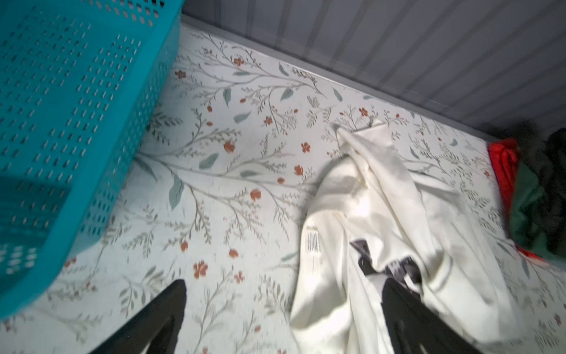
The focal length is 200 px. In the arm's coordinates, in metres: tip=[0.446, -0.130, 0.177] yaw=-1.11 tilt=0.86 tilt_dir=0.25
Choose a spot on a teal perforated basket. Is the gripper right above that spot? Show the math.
Teal perforated basket: pixel (61, 123)
Spot straight below the gripper: (248, 272)
Error right in the picture ~ -0.226 m
Error up in the picture ~ 0.152 m
Picture right, in the arm's axes = (cos(yaw), sin(yaw)) = (cos(-1.11), sin(-1.11)) = (0.445, -0.896)
Picture up, in the arm's axes = (-sin(yaw), cos(yaw)) = (0.896, 0.445)
Move = error right * picture right + error up * picture up = -0.226 * (0.445, -0.896) + 0.152 * (0.896, 0.445) = (0.036, 0.270) m
New position = tip + move = (0.446, -0.130) + (0.036, 0.270) = (0.482, 0.140) m
Distance to move = sqrt(0.036**2 + 0.270**2) = 0.272 m
Lined up (within 0.02 m)? 0.272 >= 0.02, so no
